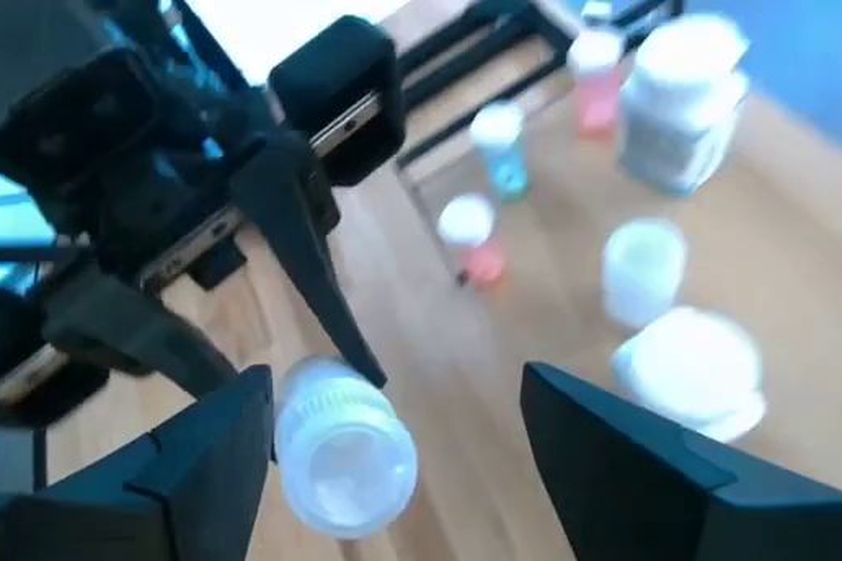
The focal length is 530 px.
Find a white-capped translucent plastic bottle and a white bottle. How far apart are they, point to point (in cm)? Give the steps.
White-capped translucent plastic bottle: pixel (346, 450), depth ≈ 11.2 cm
White bottle: pixel (682, 95), depth ≈ 24.2 cm
Gap in the image plane ≈ 19.8 cm
Depth gap = 24.2 - 11.2 = 13.0 cm
Straight-line distance = √(gap in the image plane² + depth gap²) = √(19.8² + 13.0²) = 23.7 cm
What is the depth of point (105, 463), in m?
0.064
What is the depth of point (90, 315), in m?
0.159
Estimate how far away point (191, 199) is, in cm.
16.2
